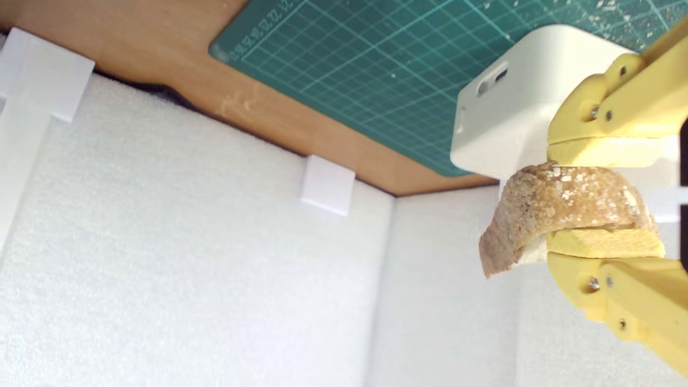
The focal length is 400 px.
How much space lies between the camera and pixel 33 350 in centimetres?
36.2

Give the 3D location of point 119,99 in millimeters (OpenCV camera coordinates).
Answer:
(-218, -103, 414)

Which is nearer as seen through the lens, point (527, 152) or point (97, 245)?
point (527, 152)

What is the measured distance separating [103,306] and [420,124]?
0.353 m

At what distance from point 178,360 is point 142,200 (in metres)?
0.173

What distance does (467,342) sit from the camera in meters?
0.460

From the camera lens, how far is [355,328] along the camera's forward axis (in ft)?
1.825

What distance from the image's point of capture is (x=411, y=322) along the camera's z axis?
52.7 centimetres

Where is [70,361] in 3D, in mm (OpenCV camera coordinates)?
(-246, 150, 377)

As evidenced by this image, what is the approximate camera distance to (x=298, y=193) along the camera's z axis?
51.9cm

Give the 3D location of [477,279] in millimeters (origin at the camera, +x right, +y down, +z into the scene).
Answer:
(167, 92, 474)

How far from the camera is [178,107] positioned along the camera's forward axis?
1.456 feet

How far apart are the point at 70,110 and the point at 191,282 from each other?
0.676ft

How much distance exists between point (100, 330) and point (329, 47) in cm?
33.8

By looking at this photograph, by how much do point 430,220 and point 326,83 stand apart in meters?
0.280

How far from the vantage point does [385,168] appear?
52.6 centimetres

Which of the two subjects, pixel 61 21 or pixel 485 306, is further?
pixel 485 306

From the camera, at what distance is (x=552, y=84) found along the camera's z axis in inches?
9.02

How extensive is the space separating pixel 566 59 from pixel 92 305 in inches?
17.14

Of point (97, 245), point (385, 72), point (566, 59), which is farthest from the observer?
point (97, 245)

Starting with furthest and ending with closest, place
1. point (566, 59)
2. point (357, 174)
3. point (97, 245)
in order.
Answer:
point (357, 174), point (97, 245), point (566, 59)

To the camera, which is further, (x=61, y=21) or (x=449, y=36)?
(x=61, y=21)

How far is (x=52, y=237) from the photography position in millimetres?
376
